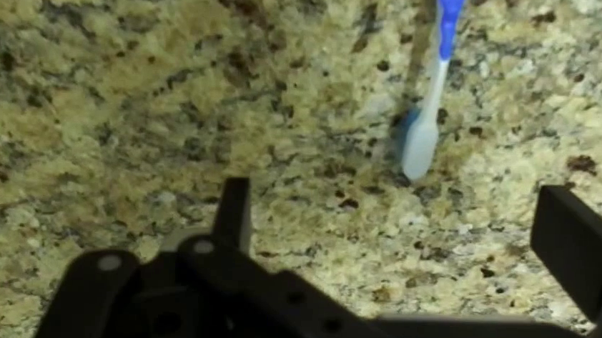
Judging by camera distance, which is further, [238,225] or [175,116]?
[175,116]

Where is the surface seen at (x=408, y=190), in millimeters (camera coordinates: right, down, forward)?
(45, 9, 220)

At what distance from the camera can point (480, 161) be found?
0.695 feet

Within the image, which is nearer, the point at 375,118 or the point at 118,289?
the point at 118,289

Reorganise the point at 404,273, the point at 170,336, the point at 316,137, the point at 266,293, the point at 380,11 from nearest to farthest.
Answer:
the point at 266,293 < the point at 170,336 < the point at 380,11 < the point at 316,137 < the point at 404,273

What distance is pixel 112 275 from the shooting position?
0.104 m

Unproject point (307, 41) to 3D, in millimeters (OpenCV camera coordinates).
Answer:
(2, -44, 180)

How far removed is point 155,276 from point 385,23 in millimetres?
113

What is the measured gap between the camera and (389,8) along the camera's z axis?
6.85 inches

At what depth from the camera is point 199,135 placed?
0.200m

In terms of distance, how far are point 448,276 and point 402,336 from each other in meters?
0.166

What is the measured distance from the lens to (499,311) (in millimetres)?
266

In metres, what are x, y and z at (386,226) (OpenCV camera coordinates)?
(0.037, 0.025, 0.230)

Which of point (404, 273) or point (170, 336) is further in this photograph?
point (404, 273)

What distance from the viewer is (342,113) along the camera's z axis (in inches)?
7.77

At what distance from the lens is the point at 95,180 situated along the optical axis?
211mm

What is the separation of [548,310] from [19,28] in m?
0.263

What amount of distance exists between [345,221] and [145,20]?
116 millimetres

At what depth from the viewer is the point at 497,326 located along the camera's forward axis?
3.80 inches

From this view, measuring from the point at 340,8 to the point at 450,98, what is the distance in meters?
0.055

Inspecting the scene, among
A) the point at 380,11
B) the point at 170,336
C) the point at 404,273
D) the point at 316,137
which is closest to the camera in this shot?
the point at 170,336

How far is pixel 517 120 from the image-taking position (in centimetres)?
20.1

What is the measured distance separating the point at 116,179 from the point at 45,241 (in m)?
0.049
